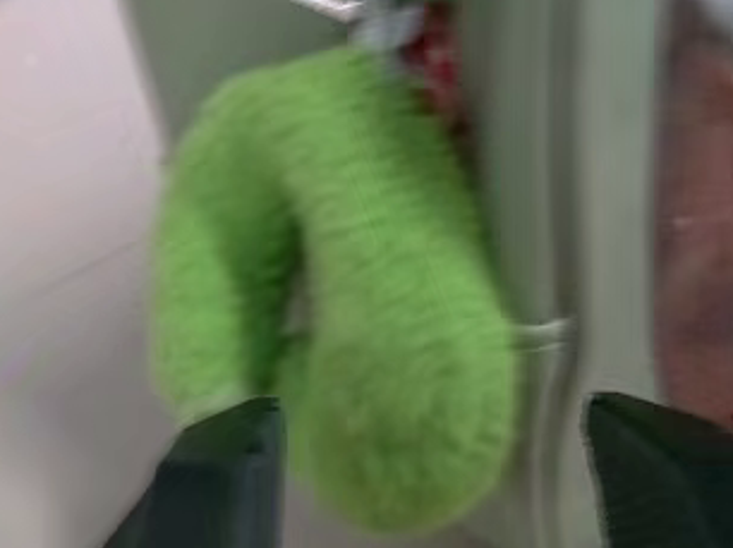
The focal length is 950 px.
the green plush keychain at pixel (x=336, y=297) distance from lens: 11.2 centimetres.
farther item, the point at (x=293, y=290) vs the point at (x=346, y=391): The point at (x=293, y=290).
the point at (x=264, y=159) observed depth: 12.2 centimetres.
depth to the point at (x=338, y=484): 10.4 centimetres.
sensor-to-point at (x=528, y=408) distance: 11.2 centimetres.
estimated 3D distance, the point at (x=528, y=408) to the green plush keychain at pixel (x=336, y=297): 2.6 centimetres.
